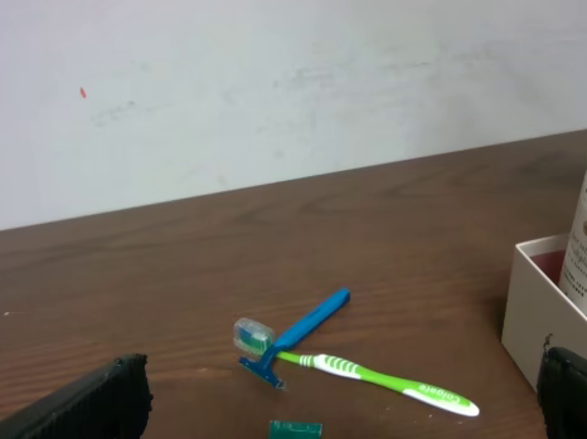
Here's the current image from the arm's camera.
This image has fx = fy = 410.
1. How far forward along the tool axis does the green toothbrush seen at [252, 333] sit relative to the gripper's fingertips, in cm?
approx. 17.9 centimetres
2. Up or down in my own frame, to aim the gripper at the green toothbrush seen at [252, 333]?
down
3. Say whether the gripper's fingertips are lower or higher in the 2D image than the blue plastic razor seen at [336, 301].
lower
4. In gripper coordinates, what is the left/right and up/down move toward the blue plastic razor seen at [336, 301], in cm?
0.1 centimetres right / 14.6 centimetres down
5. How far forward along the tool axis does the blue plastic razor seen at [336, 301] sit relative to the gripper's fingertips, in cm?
approx. 22.6 centimetres
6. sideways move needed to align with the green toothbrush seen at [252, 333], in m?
0.065 metres left
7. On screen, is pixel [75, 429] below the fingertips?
yes
